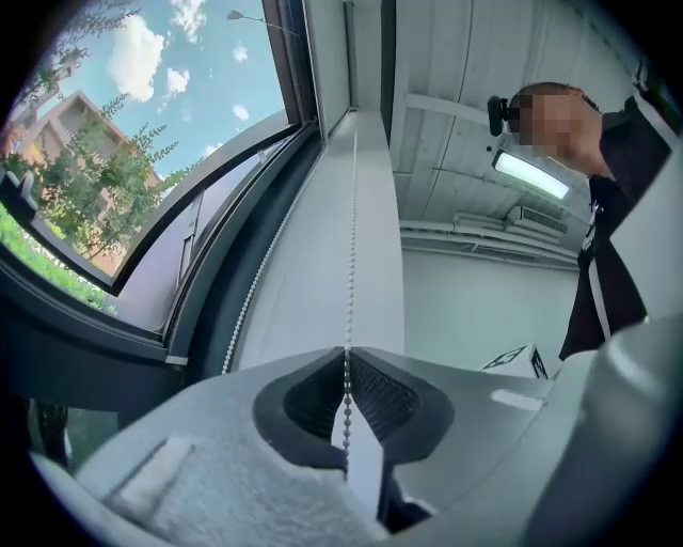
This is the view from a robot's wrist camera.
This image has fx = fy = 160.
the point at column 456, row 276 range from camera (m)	1.8
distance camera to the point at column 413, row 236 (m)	1.8
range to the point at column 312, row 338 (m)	0.2
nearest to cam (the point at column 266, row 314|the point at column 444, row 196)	point at column 266, row 314
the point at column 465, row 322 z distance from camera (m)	1.6
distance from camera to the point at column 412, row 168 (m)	1.4
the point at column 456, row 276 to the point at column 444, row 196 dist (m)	1.0
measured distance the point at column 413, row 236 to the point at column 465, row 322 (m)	1.2
